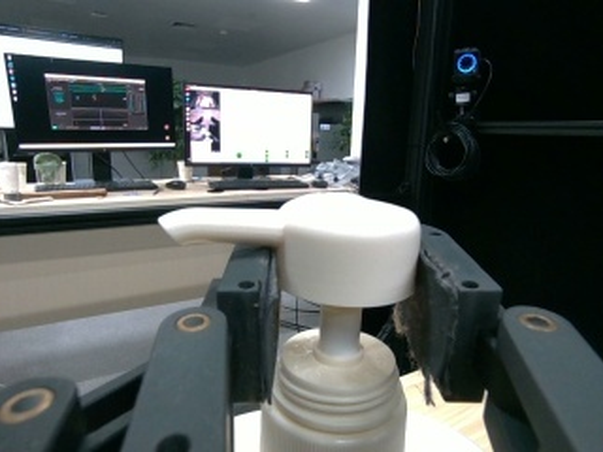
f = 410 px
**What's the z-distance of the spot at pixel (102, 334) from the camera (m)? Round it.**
2.1 m

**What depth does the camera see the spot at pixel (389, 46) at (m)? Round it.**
1.3 m

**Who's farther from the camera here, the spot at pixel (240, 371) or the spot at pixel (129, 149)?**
the spot at pixel (129, 149)

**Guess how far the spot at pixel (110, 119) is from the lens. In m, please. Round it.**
1.8 m

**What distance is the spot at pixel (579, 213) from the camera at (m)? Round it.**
1.0 m

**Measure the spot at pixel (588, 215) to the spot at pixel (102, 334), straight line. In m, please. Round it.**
2.1 m

